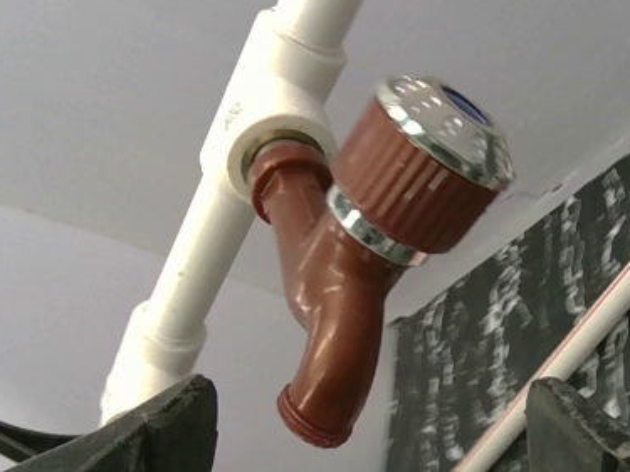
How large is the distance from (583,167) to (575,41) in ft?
0.504

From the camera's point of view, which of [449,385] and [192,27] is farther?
[449,385]

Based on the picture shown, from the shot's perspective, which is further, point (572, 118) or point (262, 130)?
point (572, 118)

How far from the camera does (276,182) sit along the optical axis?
225mm

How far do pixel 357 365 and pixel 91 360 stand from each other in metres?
0.806

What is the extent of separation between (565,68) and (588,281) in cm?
19.6

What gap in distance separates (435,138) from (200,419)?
74 mm

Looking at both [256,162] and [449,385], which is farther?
[449,385]

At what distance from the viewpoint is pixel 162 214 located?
94.0cm

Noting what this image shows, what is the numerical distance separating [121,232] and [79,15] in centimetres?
34.3

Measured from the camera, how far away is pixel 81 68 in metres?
0.755

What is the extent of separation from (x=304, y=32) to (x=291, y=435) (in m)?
0.799

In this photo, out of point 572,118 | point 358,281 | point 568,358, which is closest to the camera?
point 358,281

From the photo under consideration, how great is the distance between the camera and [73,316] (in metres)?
0.932

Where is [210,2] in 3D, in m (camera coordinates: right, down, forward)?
(-0.087, -0.201, 0.668)

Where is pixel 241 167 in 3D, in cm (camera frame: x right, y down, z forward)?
(-2.3, -2.2, 24.5)

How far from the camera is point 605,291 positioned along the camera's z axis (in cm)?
59.5

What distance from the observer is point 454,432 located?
79.4cm

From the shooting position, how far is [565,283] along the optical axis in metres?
0.698

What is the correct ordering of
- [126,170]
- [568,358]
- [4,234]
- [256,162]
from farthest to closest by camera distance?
[4,234] → [126,170] → [568,358] → [256,162]

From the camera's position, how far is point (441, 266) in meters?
0.924

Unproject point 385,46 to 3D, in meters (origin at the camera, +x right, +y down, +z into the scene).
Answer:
(0.065, -0.169, 0.667)

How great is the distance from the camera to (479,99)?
693 mm
